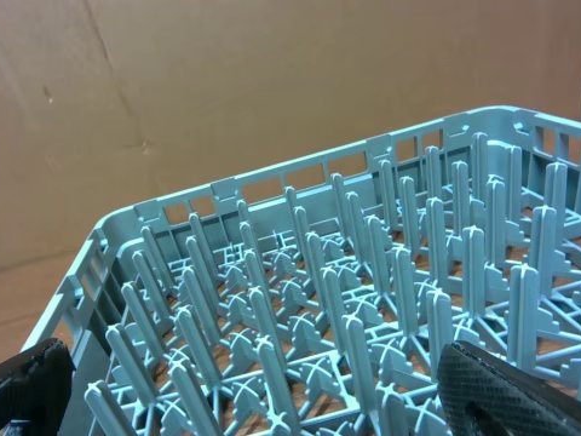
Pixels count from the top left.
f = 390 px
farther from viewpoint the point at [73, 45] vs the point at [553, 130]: point at [73, 45]
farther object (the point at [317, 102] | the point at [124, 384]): point at [317, 102]
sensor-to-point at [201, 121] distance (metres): 0.56
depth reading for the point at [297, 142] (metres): 0.59
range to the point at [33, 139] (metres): 0.54
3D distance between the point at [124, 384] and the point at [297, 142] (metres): 0.40
